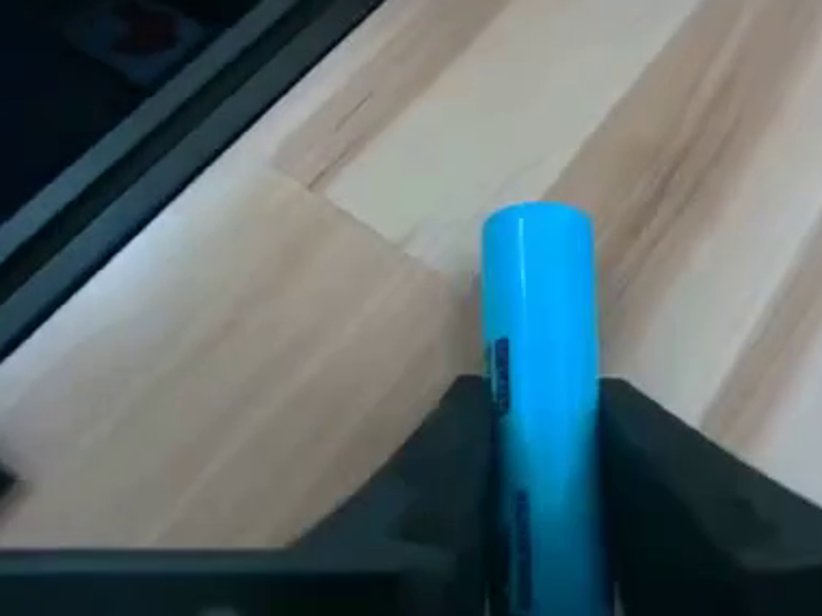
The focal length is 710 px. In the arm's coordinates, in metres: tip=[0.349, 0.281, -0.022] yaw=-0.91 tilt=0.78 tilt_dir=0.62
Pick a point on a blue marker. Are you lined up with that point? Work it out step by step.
Blue marker: at (537, 357)
Spot straight below the gripper: (548, 401)
Gap right in the image ≈ -0.003 m
Gap up in the image ≈ 0.002 m
Image right, in the arm's axes = (cos(yaw), sin(yaw)) = (cos(-0.91), sin(-0.91)) = (0.614, -0.790)
Image up, in the arm's axes = (-sin(yaw), cos(yaw)) = (0.790, 0.614)
Move = gap right * image right + gap up * image up = -0.003 * (0.614, -0.790) + 0.002 * (0.790, 0.614) = (0.000, 0.004) m
New position = tip + move = (0.349, 0.281) + (0.000, 0.004) = (0.349, 0.285) m
Distance to move = sqrt(0.000^2 + 0.004^2) = 0.004 m
Lined up (within 0.02 m)? 0.004 < 0.02, so yes
